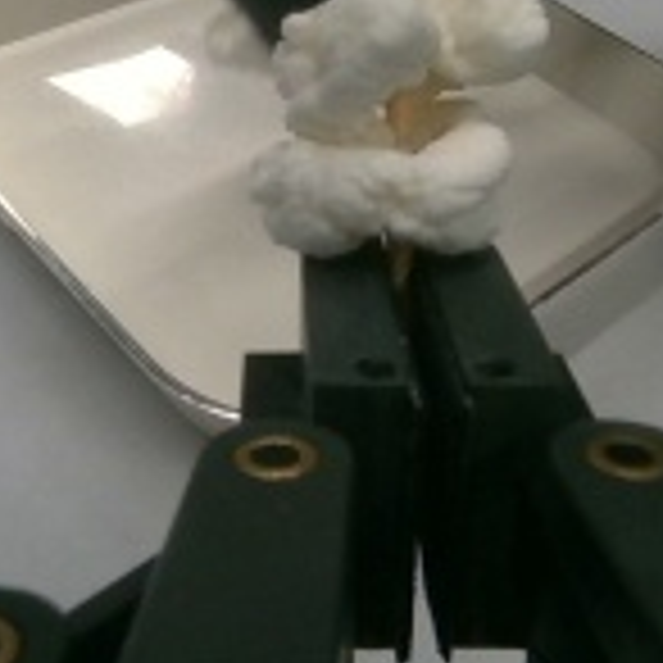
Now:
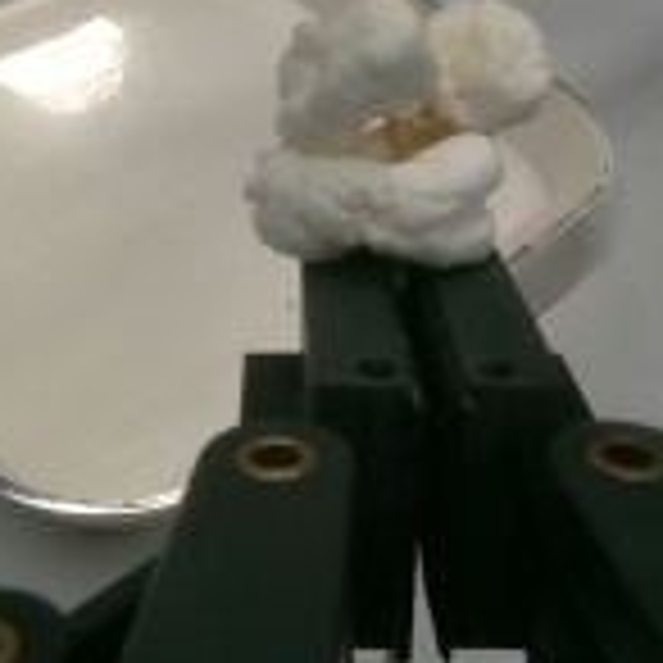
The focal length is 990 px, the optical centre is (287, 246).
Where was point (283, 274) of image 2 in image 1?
hidden
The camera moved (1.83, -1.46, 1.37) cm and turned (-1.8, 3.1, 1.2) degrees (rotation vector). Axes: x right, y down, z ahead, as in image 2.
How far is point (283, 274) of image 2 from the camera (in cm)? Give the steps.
Match in image 1: hidden, so can't triangulate
Depth by eye ≈ 19.4 cm
